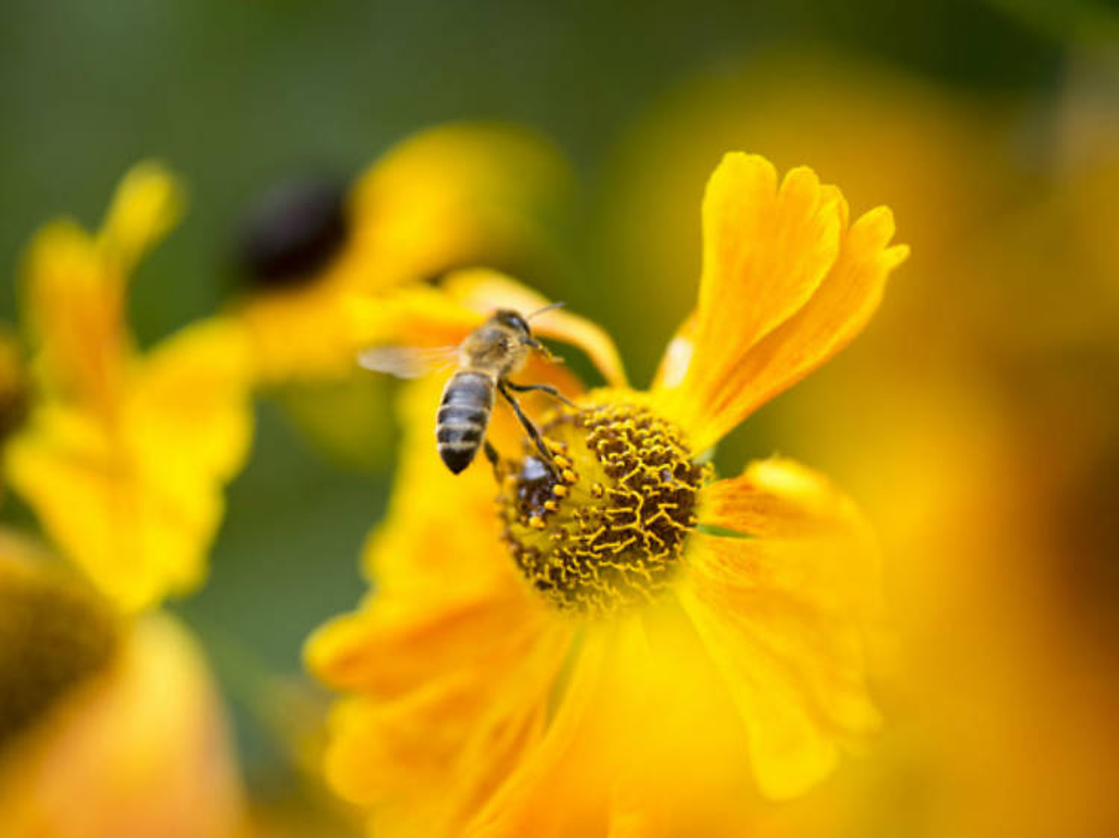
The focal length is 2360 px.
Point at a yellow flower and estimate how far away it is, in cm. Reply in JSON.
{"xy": [624, 571], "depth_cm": 17.4}
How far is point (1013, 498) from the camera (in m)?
0.18
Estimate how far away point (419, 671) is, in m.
0.18
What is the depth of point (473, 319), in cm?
18.8
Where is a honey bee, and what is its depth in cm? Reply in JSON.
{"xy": [476, 385], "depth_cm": 17.9}
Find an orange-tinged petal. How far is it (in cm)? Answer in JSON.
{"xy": [787, 616], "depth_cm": 16.2}
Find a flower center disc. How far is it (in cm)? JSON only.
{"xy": [602, 507], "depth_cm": 17.7}
